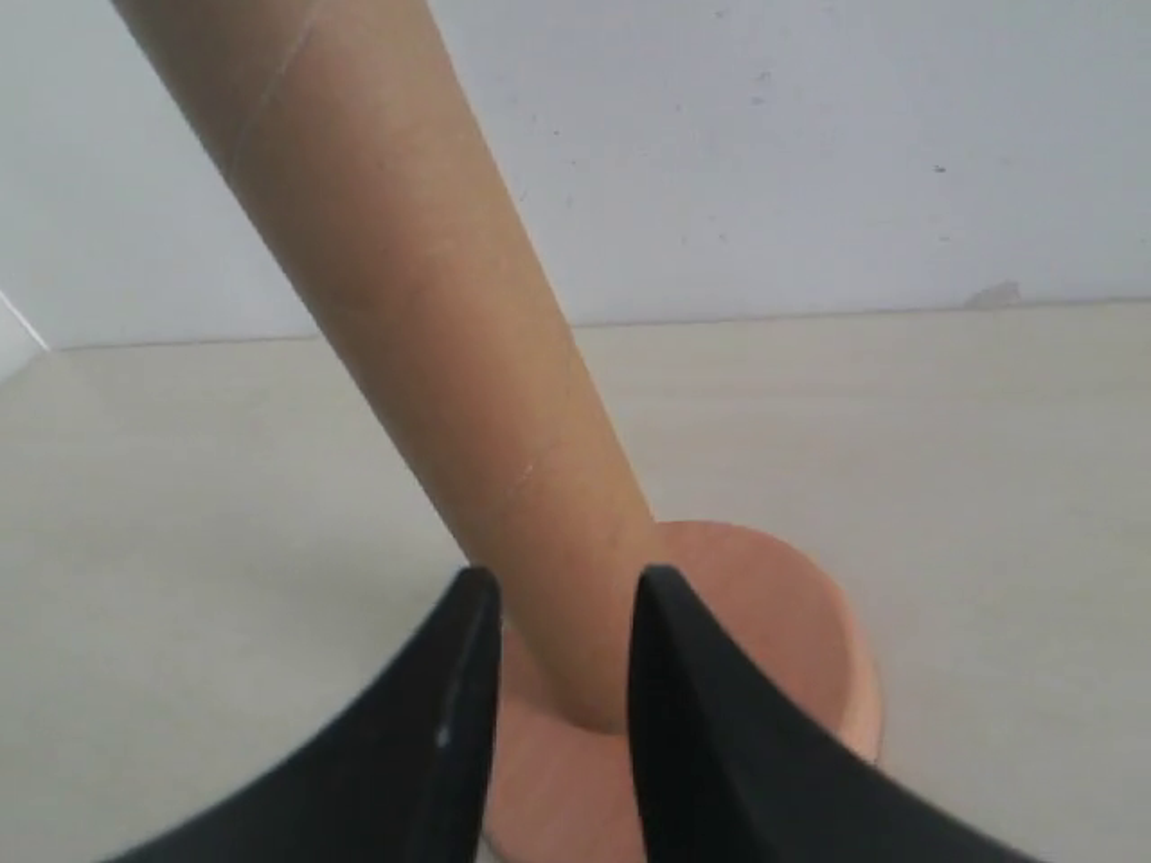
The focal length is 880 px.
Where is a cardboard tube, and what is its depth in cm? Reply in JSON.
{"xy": [330, 112], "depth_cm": 14.5}
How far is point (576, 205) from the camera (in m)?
0.433
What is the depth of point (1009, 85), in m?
0.311
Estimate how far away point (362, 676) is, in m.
0.342
